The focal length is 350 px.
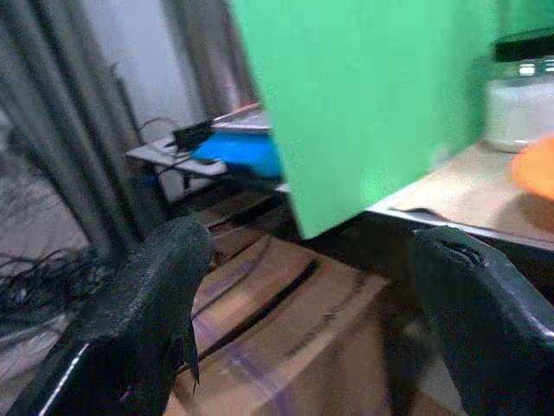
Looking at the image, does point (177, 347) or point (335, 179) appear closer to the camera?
point (177, 347)

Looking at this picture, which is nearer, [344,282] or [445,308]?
[445,308]

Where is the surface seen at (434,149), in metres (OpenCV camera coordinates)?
(0.221, -0.084, 0.507)

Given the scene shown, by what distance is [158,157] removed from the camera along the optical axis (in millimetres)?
924

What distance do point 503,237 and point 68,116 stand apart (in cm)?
110.5

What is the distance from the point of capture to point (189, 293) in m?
0.09

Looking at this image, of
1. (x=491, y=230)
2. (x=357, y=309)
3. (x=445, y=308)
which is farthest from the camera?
(x=357, y=309)

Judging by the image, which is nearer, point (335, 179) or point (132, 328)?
point (132, 328)

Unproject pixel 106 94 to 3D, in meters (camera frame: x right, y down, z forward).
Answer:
(-0.539, -0.350, 1.085)

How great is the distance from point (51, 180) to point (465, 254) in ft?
3.81

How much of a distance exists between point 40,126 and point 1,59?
0.18m

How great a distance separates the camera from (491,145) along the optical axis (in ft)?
1.73

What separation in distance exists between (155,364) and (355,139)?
39.1 cm

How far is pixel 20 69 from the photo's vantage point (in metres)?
0.93

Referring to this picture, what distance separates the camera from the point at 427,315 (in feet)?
0.30

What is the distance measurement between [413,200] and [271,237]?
0.32 metres

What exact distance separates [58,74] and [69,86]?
0.145 feet

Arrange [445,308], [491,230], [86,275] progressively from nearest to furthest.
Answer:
[445,308], [491,230], [86,275]

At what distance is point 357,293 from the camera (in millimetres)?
540

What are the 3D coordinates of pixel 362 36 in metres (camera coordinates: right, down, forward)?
(0.093, -0.194, 0.399)

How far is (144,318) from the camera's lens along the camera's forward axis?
62 millimetres

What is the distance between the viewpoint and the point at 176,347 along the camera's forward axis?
0.08 metres

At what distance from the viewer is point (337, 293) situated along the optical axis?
0.55m
